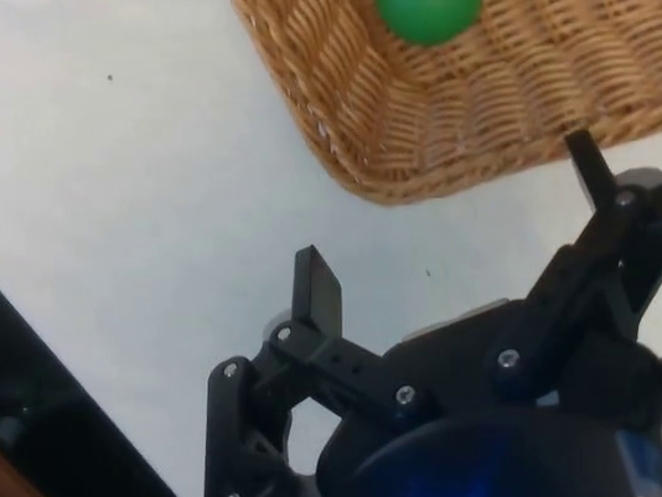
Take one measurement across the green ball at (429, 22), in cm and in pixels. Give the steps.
True size ≈ 3.5 cm
Edge pixels: (386, 22), (472, 22)
Apparent size = 472 − 386 = 86 px
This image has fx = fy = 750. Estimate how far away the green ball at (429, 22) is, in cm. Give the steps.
Distance from the camera = focal length × true size ÷ apparent size = 750 × 3.5 ÷ 86 = 30.5 cm
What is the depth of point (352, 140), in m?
0.332
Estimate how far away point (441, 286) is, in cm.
45.7
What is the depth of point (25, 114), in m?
0.421
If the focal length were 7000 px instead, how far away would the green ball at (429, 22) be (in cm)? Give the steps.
Distance from the camera = focal length × true size ÷ apparent size = 7000 × 3.5 ÷ 86 = 284.9 cm
